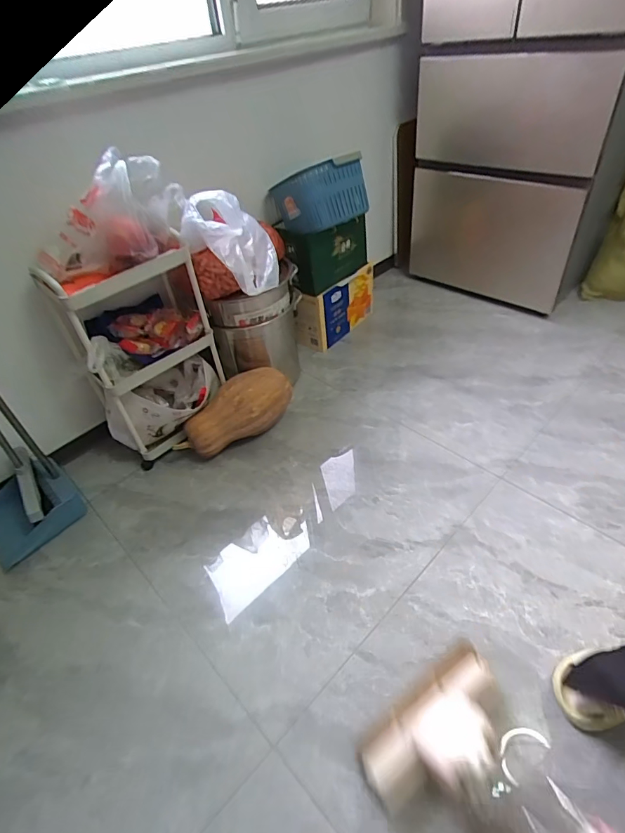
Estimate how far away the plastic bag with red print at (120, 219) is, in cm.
94.6
